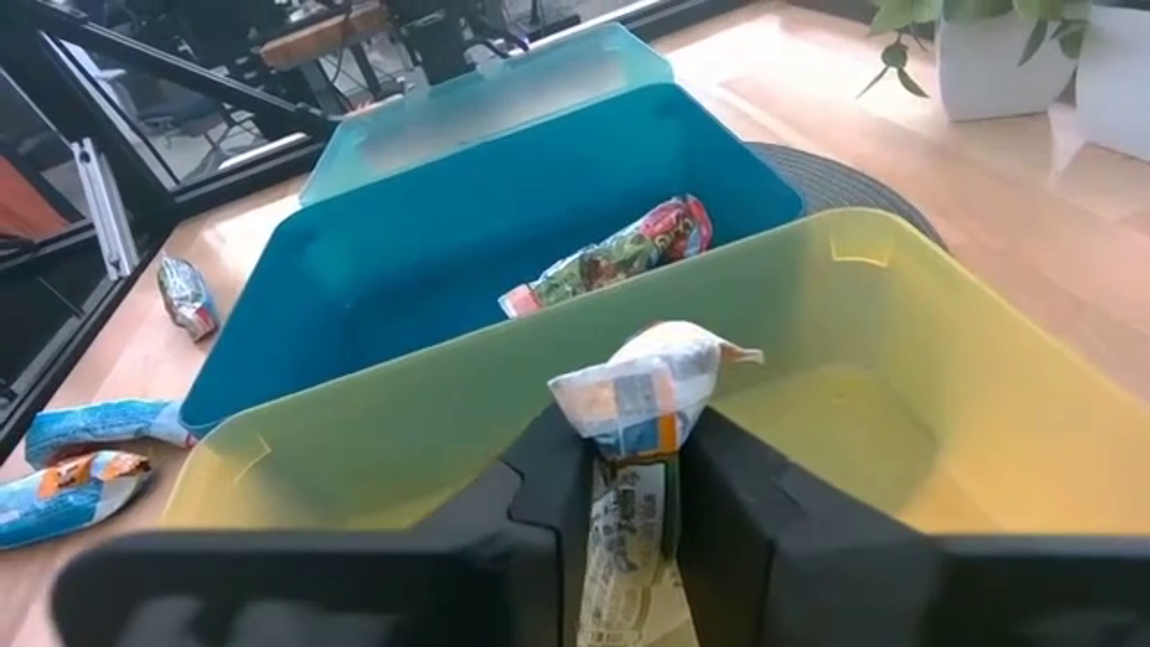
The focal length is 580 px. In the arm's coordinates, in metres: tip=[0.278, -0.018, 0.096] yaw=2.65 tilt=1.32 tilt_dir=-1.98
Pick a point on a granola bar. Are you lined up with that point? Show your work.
Granola bar: pixel (633, 405)
Going straight down, the gripper lands: below the image
Offset right in the image ≈ 0.005 m
Offset up in the image ≈ -0.021 m (as if seen from straight overhead; perspective puts the point's pixel above the landing spot)
Image right, in the arm's axes = (cos(yaw), sin(yaw)) = (cos(2.65), sin(2.65)) = (-0.882, 0.472)
Image up, in the arm's axes = (-sin(yaw), cos(yaw)) = (-0.472, -0.882)
Move = offset right × image right + offset up × image up = 0.005 × (-0.882, 0.472) + (-0.021) × (-0.472, -0.882) = (0.006, 0.021) m
Goal = tip + move = (0.278, -0.018) + (0.006, 0.021) = (0.284, 0.003) m
Distance to move = √(0.006² + 0.021²) = 0.022 m
Lined up (within 0.02 m)? 0.022 ≥ 0.02, so no
